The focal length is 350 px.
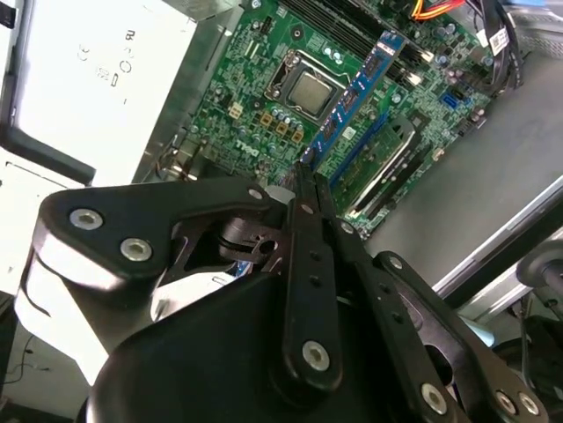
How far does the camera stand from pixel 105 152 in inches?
8.76

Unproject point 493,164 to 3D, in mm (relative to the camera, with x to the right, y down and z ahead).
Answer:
(182, -38, 294)

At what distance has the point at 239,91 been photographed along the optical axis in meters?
0.340

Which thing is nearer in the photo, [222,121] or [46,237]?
[46,237]

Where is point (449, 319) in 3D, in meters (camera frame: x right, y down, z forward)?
(0.052, 0.034, 0.105)

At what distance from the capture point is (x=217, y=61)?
32.6 centimetres

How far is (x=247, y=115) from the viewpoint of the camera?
0.353 metres

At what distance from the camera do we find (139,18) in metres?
0.181

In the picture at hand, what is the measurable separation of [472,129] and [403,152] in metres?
0.103

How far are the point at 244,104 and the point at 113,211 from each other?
286 millimetres

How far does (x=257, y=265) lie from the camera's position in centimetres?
11.8

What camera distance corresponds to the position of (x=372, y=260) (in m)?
0.123

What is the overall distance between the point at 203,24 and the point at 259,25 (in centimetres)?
11.9

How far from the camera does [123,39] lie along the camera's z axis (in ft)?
0.613

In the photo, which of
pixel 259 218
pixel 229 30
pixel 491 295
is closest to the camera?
pixel 259 218

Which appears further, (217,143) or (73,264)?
(217,143)

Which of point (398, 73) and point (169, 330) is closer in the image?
point (169, 330)

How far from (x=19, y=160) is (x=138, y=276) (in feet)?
0.671

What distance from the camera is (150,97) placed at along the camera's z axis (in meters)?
0.204

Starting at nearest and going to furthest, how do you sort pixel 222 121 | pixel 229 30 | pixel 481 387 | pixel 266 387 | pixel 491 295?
pixel 266 387
pixel 481 387
pixel 229 30
pixel 222 121
pixel 491 295

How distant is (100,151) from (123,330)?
0.182 meters

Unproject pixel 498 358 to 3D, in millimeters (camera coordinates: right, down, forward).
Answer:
(61, 42, 97)

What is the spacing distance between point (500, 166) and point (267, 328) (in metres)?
0.286
